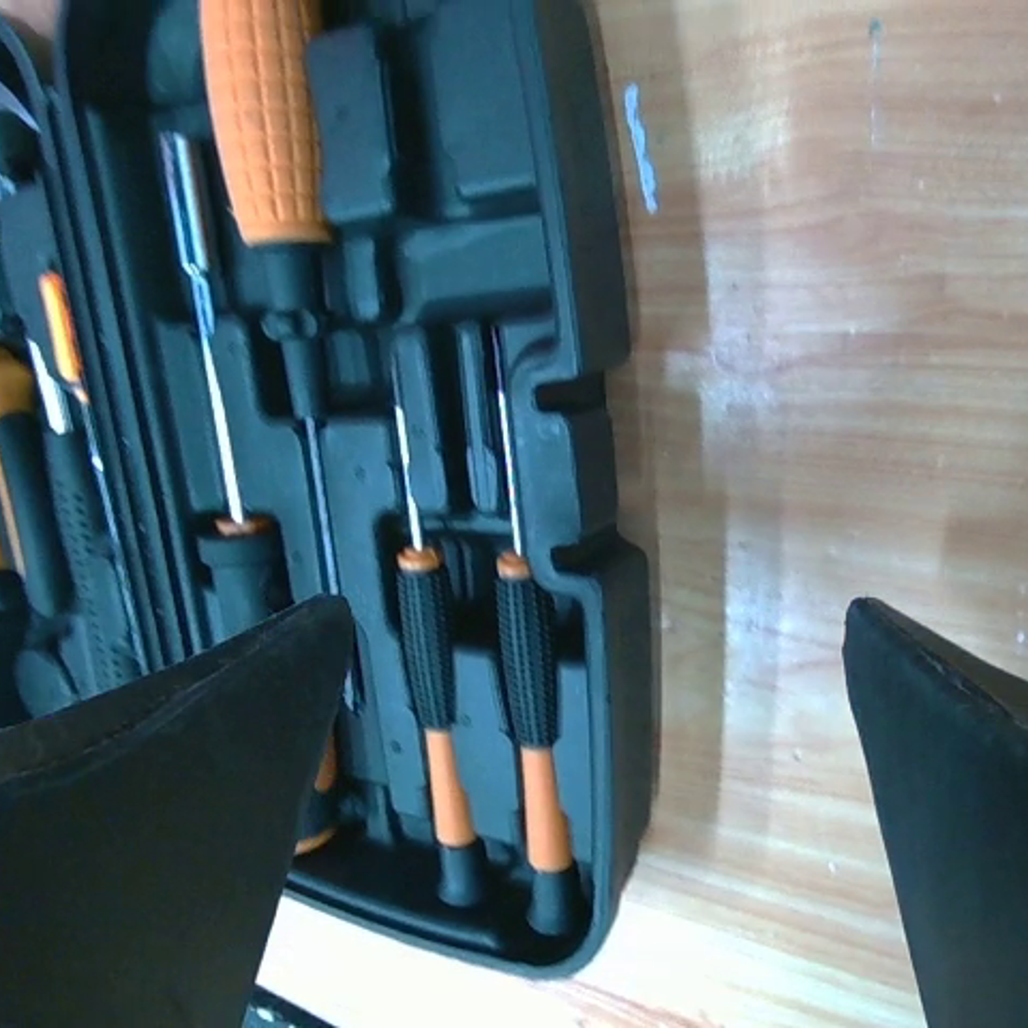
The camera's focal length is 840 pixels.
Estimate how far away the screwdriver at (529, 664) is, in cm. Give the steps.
True size ≈ 14.2 cm
Edges: (498, 332), (555, 935)
Size in the image = √((555 − 498)² + (935 − 332)²) = 606 px
Distance from the camera = focal length × true size / size in the image = 840 × 14.2 / 606 = 19.7 cm
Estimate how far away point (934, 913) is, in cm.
10.8
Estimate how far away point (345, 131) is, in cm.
17.9
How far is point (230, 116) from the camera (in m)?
0.186
